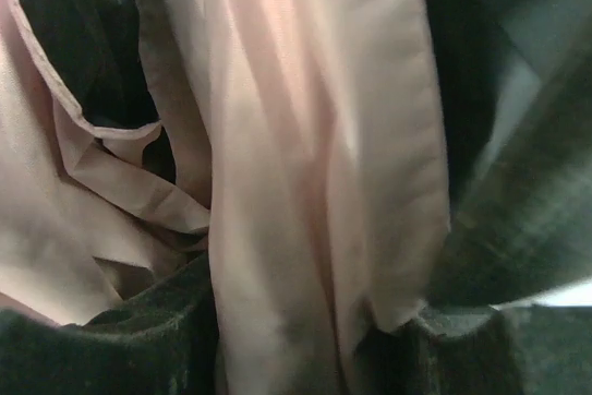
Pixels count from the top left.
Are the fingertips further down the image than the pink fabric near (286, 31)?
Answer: Yes.
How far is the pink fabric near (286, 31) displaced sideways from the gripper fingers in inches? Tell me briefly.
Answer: My estimate is 0.1 inches left.
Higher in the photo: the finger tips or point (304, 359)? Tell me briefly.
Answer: The finger tips are higher in the photo.
